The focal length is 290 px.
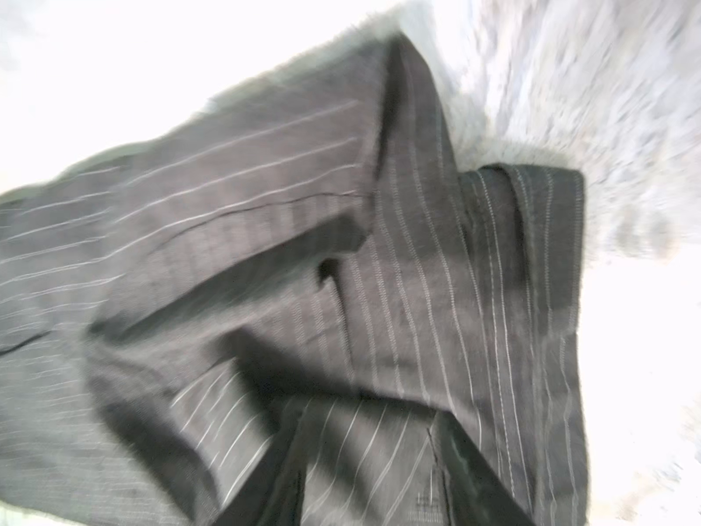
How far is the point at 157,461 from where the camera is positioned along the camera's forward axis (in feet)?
0.671

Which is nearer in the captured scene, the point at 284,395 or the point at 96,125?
the point at 284,395

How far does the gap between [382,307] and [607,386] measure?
11.0 centimetres

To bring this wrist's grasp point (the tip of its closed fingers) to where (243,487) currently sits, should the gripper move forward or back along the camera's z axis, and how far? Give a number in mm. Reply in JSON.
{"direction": "back", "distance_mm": 25}

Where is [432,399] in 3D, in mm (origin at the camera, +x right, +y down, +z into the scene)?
(41, 63, 143)

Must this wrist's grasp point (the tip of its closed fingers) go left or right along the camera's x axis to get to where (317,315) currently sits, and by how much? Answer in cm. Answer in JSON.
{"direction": "left", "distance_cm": 2.0}

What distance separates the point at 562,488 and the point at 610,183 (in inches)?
5.41

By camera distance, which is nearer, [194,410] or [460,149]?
[460,149]

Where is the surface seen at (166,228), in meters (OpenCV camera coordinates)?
(-0.090, -0.016, 0.151)

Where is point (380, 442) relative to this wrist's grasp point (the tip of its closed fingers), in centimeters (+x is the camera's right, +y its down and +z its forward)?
(1.0, 3.4, 5.3)

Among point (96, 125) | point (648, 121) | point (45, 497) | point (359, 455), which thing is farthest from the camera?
point (45, 497)

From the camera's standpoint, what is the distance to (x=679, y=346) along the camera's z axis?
0.119 metres

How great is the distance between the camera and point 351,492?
15.0 centimetres

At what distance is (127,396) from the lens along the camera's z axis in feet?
0.665

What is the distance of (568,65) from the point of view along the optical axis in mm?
111

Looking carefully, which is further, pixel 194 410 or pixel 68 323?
pixel 68 323

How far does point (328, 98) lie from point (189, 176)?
72mm

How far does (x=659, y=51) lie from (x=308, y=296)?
0.547ft

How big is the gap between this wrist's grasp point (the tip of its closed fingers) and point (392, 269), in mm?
63

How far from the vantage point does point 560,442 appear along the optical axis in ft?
0.446

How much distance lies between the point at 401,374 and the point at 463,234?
7.1cm

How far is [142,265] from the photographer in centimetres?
16.7

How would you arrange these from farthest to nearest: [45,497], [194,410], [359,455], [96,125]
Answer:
[45,497]
[96,125]
[194,410]
[359,455]

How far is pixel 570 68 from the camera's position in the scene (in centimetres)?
11.1

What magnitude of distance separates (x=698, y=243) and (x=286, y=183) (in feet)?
0.555

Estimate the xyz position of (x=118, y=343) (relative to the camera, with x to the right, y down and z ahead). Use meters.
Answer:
(-0.135, 0.044, 0.181)

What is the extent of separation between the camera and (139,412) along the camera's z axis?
7.99 inches
